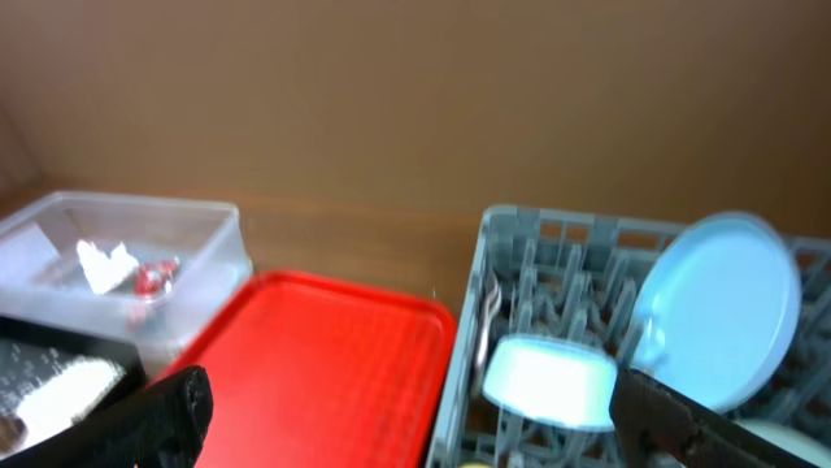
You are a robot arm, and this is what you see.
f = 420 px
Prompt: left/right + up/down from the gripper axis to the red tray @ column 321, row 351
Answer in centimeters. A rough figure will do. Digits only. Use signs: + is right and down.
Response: (-11, 26)

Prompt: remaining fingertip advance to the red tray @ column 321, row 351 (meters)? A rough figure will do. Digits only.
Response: 0.32

